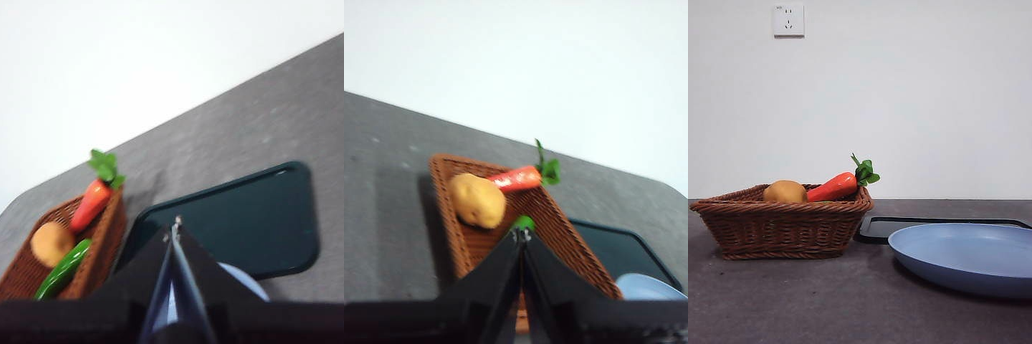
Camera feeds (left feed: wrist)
- i need the depth for the point at 210,181
(Unit: inches) A rough figure will do.
- 20 in
- quick check: the point at 216,207 or the point at 27,238 closer to cam?
- the point at 216,207
- Length of the straight line joining the point at 338,311 and the dark-green pepper @ 65,270? (Unit: inches) A rough figure will do.
- 19 in
